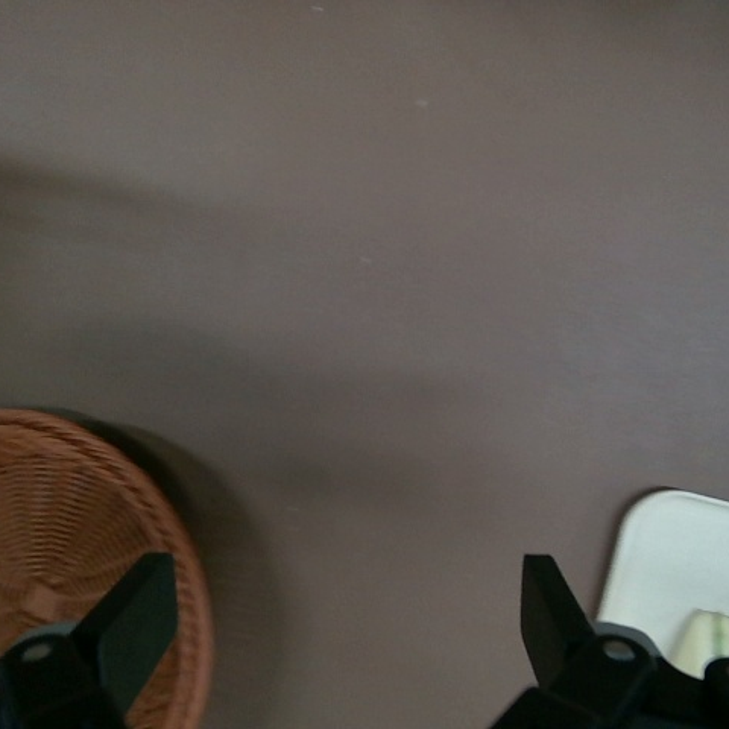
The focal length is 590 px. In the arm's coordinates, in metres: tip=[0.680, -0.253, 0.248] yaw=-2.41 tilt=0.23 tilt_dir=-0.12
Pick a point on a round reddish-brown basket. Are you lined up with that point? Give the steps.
Round reddish-brown basket: at (31, 515)
Going straight down, the gripper lands at: (432, 450)
Error right in the image ≈ -0.298 m
Error up in the image ≈ -0.048 m
Image right, in the arm's axes = (cos(yaw), sin(yaw)) = (cos(-2.41), sin(-2.41)) = (-0.744, -0.668)
Image up, in the arm's axes = (-sin(yaw), cos(yaw)) = (0.668, -0.744)
Move = error right * image right + error up * image up = -0.298 * (-0.744, -0.668) + (-0.048) * (0.668, -0.744) = (0.190, 0.235) m
Target = tip + move = (0.680, -0.253) + (0.190, 0.235) = (0.870, -0.018) m
Distance to move = sqrt(0.190^2 + 0.235^2) = 0.302 m
Lined up (within 0.02 m)? 0.302 >= 0.02, so no
